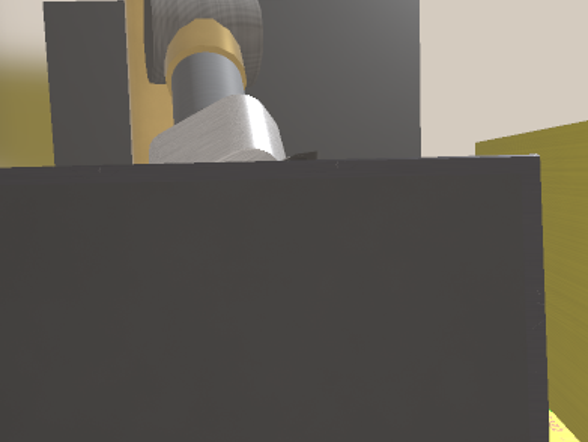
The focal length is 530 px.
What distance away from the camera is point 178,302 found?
25.4 cm

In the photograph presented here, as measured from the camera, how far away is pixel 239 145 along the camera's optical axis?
320 millimetres

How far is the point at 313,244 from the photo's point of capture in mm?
246

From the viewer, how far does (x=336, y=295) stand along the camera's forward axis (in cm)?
24.4

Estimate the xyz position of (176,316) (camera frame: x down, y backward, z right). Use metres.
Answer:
(0.045, -0.254, -0.055)

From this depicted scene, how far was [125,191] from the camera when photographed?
26.0 cm

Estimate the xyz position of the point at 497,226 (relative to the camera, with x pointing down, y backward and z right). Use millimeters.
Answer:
(2, -235, 93)

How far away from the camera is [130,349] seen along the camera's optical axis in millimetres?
256

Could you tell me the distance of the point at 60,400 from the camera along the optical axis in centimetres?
25.9

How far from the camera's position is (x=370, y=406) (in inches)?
9.42

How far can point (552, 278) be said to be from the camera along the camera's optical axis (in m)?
0.703

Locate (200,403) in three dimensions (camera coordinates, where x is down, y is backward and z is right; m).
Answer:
(0.085, -0.250, -0.043)
